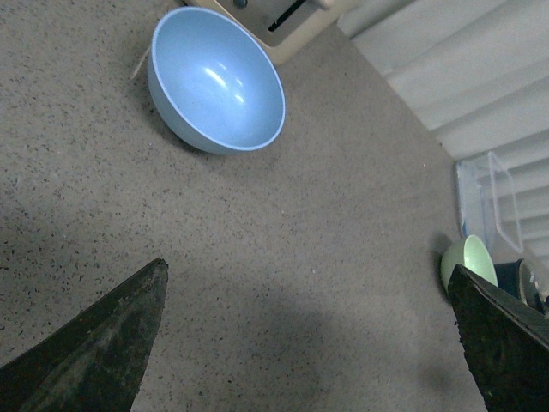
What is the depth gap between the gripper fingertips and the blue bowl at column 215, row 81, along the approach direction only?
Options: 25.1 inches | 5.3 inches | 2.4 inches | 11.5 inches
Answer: 11.5 inches
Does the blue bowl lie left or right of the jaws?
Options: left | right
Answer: left
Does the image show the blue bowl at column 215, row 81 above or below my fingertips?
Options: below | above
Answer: above
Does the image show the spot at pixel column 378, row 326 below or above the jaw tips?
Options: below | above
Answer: below
